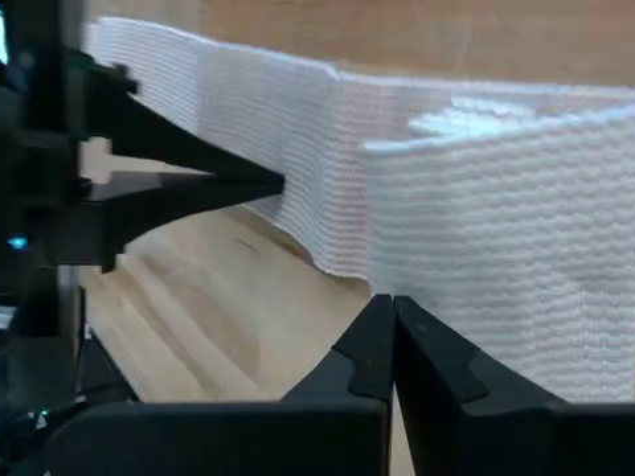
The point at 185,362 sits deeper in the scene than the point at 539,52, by 21.5 centimetres.
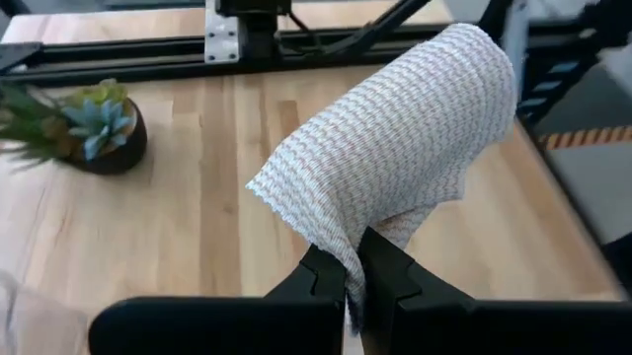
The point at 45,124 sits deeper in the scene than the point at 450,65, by 20.1 centimetres.
